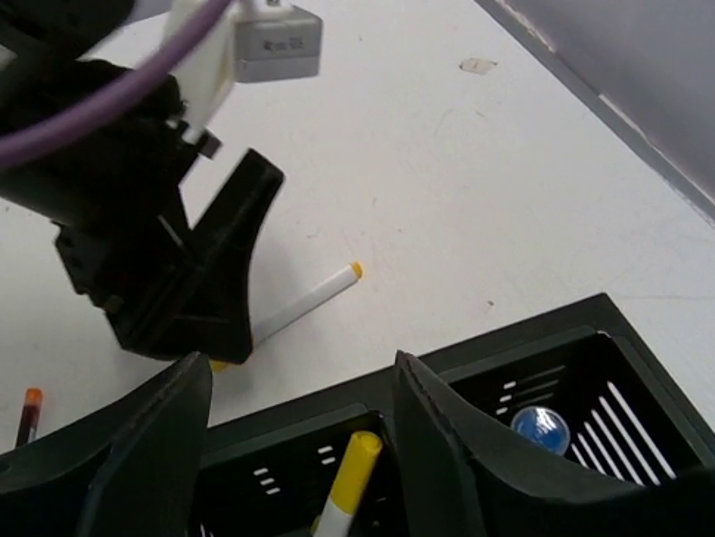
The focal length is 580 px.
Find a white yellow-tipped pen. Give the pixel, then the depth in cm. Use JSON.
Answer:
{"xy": [332, 533], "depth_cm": 21.7}

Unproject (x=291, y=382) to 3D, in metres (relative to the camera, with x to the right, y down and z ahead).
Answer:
(-0.042, 0.073, 0.362)

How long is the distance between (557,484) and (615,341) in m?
0.165

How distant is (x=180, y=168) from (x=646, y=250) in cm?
32.1

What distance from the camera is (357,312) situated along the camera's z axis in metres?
0.392

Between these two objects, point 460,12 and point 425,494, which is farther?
point 460,12

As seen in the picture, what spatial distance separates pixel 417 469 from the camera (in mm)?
105

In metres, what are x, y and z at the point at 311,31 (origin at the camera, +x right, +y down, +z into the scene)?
(-0.020, -0.100, 0.248)

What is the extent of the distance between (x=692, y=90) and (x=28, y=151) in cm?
45.2

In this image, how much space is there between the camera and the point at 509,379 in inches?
8.93

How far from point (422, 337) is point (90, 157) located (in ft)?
0.756

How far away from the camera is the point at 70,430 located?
91mm

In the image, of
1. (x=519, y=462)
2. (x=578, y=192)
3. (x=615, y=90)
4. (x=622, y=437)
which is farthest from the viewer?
(x=615, y=90)

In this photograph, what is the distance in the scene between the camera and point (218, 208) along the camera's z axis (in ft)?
0.790

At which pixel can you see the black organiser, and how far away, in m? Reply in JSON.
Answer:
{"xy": [297, 419], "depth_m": 0.210}

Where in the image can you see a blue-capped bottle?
[541,430]

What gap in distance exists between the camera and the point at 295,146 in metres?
0.503

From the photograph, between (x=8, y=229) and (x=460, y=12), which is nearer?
(x=8, y=229)

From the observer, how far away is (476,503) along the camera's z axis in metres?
0.067

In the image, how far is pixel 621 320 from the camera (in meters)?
0.224
